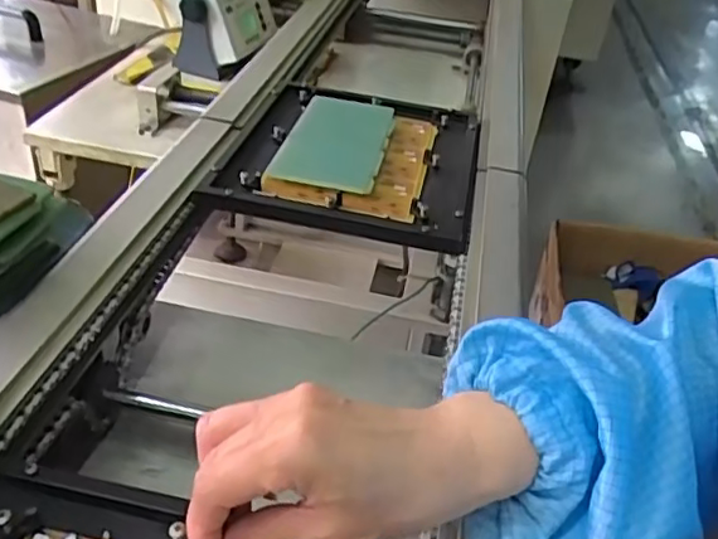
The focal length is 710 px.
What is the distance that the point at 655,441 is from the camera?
31.6cm

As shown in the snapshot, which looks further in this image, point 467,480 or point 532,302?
point 532,302

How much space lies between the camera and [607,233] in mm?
860

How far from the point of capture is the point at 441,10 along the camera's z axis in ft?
4.716

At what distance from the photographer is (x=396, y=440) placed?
0.993ft

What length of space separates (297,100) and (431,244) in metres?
0.283

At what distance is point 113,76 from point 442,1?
705mm

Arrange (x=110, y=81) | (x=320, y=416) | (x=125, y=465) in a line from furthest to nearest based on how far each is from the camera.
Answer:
(x=110, y=81)
(x=125, y=465)
(x=320, y=416)

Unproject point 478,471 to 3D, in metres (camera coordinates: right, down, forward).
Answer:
(0.052, 0.088, 0.308)

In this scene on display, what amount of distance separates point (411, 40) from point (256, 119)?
0.745 meters

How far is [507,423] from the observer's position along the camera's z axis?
0.321 metres

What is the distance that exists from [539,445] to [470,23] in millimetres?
1226

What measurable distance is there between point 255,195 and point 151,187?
85mm

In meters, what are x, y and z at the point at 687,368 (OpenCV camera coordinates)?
(0.158, 0.048, 0.340)

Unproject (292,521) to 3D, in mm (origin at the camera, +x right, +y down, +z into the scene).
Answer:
(-29, 110, 309)

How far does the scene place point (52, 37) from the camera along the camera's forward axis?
4.734 ft

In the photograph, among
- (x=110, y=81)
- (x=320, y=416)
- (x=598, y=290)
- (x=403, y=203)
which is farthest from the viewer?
(x=110, y=81)

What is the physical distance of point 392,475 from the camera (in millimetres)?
293

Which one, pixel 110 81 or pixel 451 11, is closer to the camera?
pixel 110 81

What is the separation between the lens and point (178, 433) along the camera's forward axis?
0.526 m

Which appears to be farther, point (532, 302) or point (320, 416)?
point (532, 302)

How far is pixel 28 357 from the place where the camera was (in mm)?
424

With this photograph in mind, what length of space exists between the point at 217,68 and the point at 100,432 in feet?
2.323
